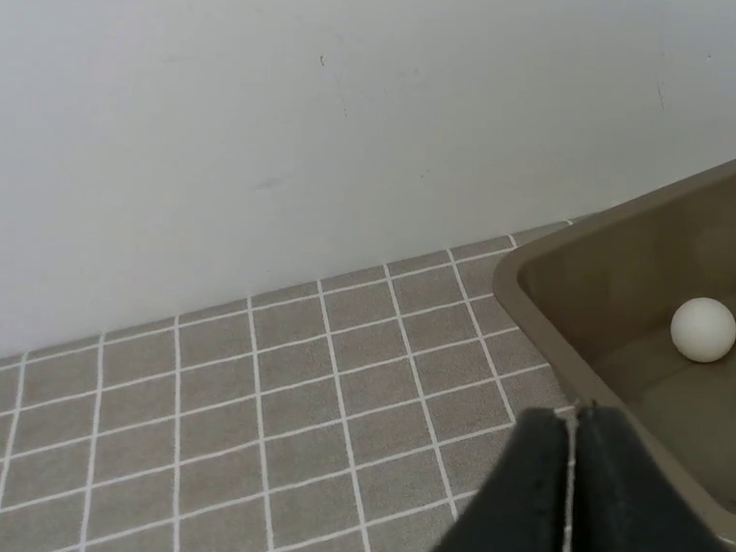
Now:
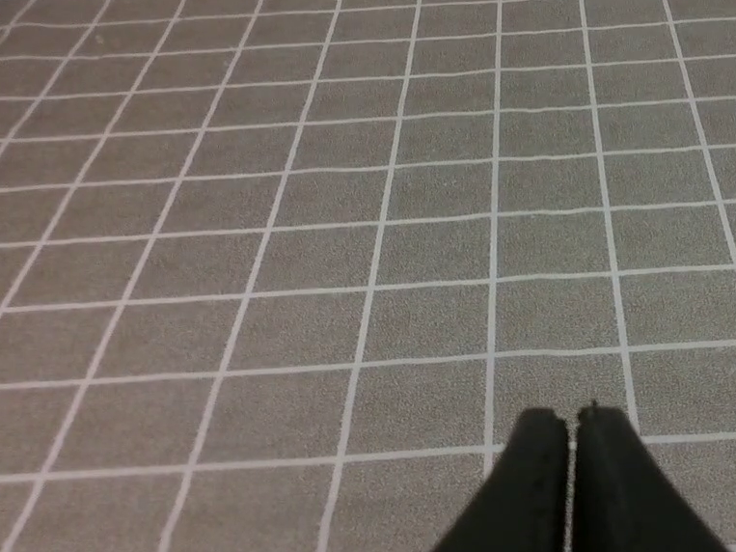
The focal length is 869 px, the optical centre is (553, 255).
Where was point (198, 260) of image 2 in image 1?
out of view
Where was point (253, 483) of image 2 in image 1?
out of view
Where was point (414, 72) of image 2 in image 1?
[182, 459]
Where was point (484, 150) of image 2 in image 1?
[256, 542]
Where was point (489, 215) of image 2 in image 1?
out of view
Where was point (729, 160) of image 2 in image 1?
hidden
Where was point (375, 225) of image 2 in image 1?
out of view
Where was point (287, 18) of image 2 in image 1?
[50, 411]
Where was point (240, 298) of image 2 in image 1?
out of view
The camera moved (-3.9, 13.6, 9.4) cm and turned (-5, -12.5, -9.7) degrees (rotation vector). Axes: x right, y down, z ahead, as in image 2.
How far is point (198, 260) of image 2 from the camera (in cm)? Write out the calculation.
In image 1: out of view, so can't triangulate
Depth by eye ~ 34.9 cm
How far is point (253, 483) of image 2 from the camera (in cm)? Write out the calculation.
In image 1: out of view, so can't triangulate
Depth by eye ~ 27.3 cm
